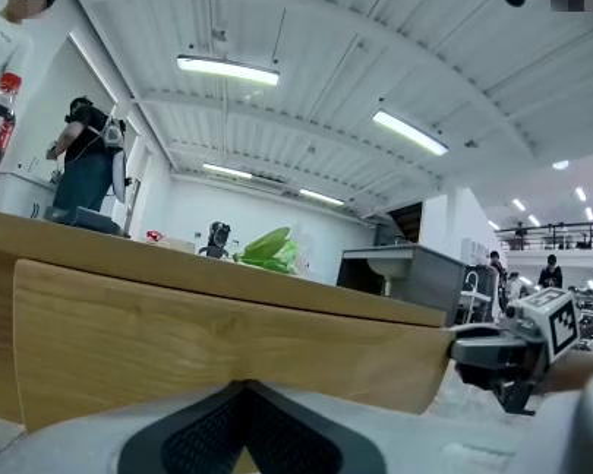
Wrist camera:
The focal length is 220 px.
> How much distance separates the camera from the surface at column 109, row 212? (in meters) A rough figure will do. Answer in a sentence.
Relative to the camera, the surface at column 109, row 212 sits at a depth of 3.08 meters.
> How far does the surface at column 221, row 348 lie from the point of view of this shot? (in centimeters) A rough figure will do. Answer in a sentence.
Measured from the camera, the surface at column 221, row 348 is 10 centimeters away.
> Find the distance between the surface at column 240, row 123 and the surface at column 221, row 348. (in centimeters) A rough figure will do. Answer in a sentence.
The real-world distance between the surface at column 240, row 123 and the surface at column 221, row 348 is approximately 447 centimeters.
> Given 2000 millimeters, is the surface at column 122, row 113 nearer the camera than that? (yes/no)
No
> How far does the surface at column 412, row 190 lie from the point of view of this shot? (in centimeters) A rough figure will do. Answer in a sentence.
The z-distance from the camera to the surface at column 412, row 190 is 493 centimeters.
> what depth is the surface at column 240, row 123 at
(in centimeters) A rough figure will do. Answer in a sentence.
Looking through the camera, the surface at column 240, row 123 is about 389 centimeters away.
